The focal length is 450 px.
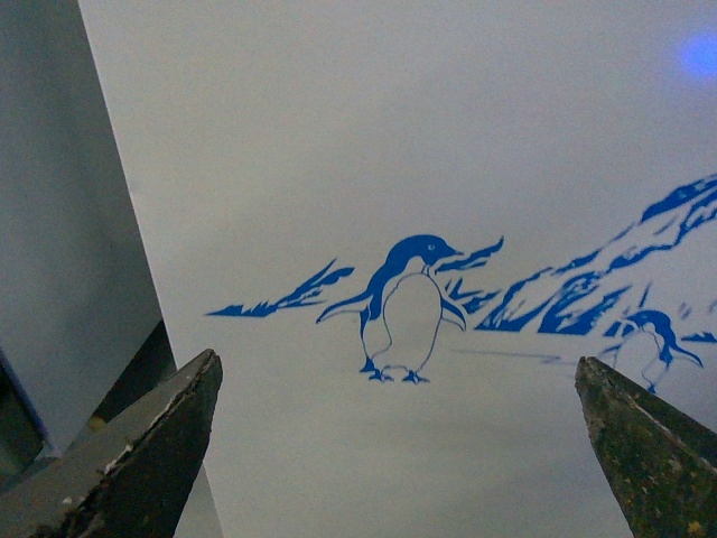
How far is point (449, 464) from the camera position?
1.111 ft

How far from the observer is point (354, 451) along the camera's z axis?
341 millimetres

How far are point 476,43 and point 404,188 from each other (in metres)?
0.078

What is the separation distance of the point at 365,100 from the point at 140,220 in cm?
15.1

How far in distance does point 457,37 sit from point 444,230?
9.8 centimetres

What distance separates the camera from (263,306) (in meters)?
0.291

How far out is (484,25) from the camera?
0.208 m

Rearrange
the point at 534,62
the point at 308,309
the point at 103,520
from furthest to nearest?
the point at 308,309 → the point at 534,62 → the point at 103,520

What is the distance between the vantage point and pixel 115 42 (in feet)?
0.726

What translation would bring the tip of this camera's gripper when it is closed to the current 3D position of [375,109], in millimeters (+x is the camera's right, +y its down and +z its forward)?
(0, -106, 126)

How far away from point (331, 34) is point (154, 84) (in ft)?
0.313

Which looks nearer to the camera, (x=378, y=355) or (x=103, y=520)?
(x=103, y=520)

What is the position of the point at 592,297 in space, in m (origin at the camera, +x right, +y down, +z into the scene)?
(0.142, 0.014, 0.271)

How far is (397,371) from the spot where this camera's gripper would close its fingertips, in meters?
0.210

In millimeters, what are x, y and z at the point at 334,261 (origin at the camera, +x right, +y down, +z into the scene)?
(-14, -8, 272)

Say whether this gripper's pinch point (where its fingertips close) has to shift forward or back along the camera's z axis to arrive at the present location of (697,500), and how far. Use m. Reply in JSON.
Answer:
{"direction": "back", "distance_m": 0.033}

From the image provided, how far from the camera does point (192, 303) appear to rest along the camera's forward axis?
0.293 metres

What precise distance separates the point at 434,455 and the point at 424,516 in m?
0.078

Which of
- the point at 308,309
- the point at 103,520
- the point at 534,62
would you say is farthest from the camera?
the point at 308,309

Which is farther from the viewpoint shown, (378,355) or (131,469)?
(378,355)

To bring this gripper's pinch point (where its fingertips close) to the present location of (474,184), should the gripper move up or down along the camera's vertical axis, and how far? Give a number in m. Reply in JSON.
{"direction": "up", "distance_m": 0.071}

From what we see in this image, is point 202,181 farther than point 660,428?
Yes

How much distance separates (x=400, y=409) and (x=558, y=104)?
219mm

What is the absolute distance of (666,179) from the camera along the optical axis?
0.776 ft

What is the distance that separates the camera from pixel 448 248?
10.31 inches

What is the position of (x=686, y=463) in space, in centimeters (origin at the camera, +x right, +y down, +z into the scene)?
(5.2, 3.0, 7.1)

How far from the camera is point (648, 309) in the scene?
0.272 meters
